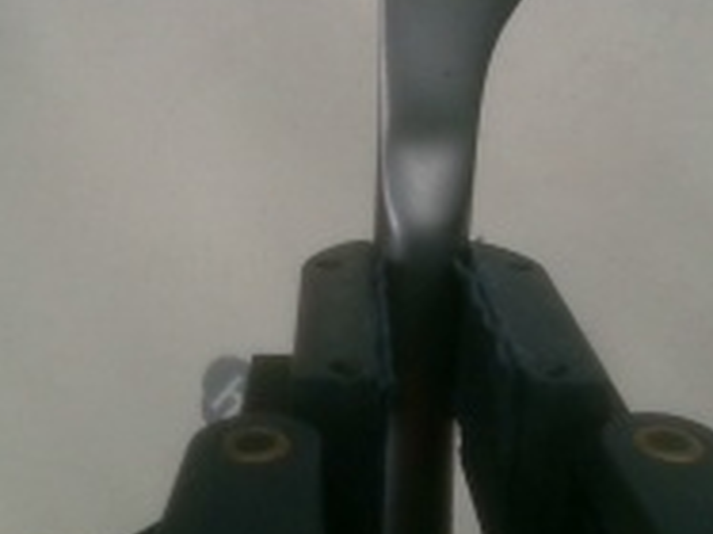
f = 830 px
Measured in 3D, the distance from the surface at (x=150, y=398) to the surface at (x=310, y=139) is 0.074 m.
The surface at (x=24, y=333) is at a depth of 0.214 m.
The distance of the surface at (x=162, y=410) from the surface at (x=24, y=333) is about 0.045 m.
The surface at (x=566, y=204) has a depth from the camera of 0.185 m.
